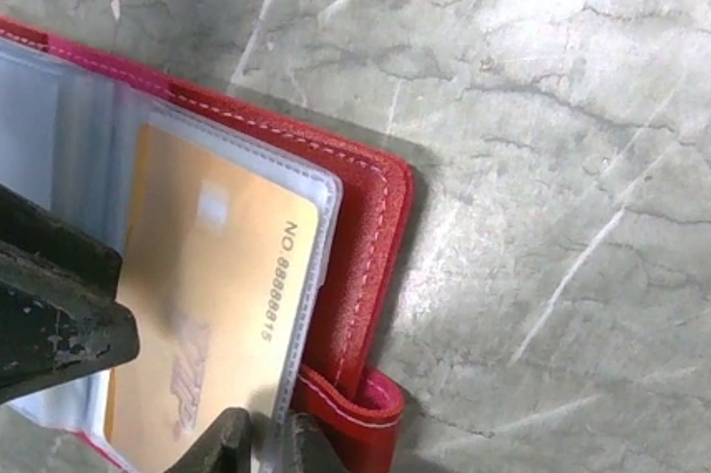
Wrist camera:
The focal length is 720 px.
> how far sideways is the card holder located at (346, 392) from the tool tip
Right 1.6 cm
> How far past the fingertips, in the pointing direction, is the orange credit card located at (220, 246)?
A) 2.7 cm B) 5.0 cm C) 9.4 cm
A)
